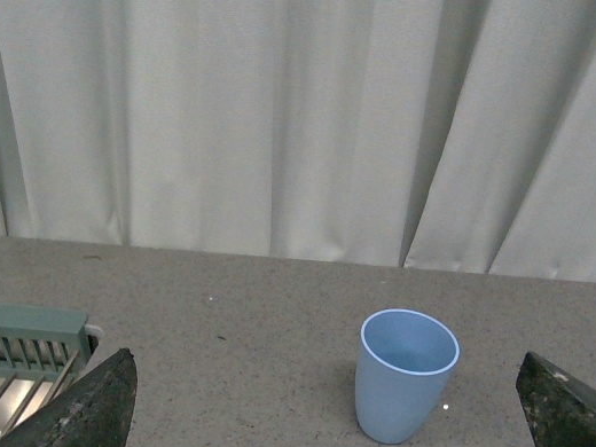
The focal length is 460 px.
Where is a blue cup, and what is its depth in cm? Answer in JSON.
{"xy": [405, 376], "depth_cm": 34.2}
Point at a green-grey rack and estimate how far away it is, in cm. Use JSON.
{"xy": [1, 339], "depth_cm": 49.5}
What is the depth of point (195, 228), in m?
0.651
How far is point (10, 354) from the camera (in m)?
0.505
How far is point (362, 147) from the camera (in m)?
0.572
